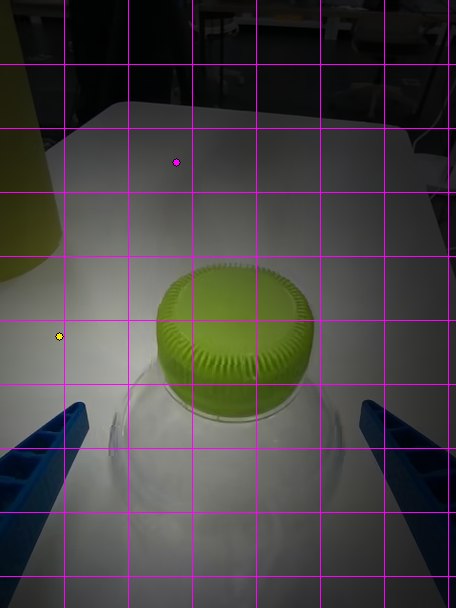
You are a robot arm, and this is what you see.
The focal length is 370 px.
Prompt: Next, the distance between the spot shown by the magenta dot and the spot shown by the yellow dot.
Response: About 38cm

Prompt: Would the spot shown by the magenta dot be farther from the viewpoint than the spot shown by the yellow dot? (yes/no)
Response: Yes

